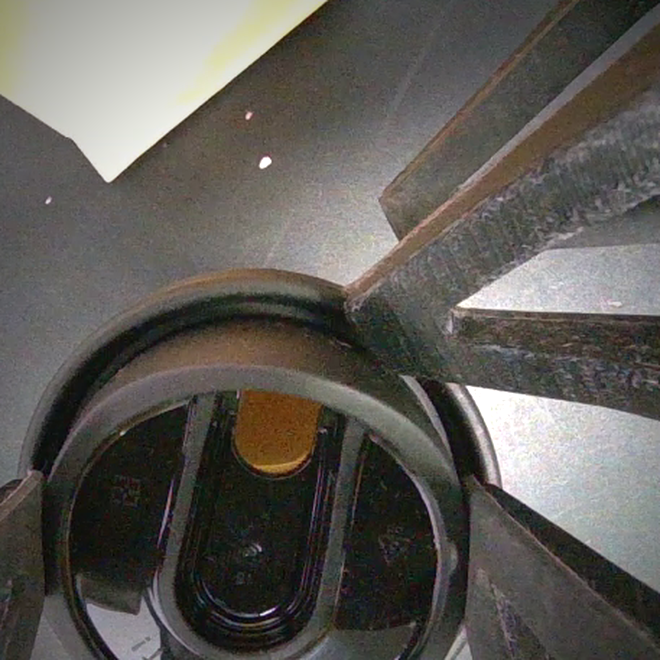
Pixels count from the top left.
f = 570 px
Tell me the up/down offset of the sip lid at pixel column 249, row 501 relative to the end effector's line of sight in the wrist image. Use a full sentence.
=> On the wrist cam picture, the sip lid at pixel column 249, row 501 is away from where the fingers aim, vertically, by 0.4 cm up.
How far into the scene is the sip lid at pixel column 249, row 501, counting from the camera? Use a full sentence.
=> The sip lid at pixel column 249, row 501 sits 9.3 cm from the camera.
